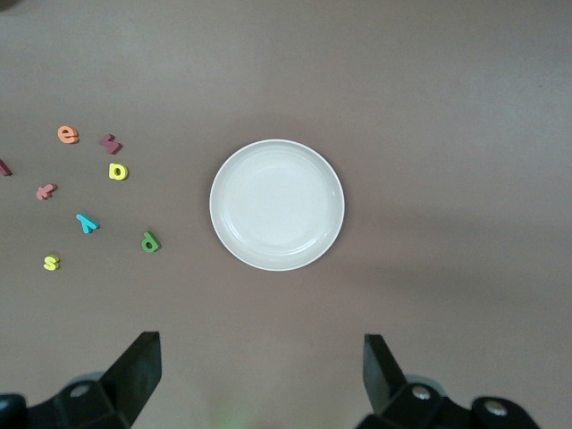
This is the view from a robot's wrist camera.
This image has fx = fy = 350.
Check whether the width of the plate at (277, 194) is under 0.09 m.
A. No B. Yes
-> A
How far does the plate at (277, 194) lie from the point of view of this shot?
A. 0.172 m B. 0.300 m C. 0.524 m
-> C
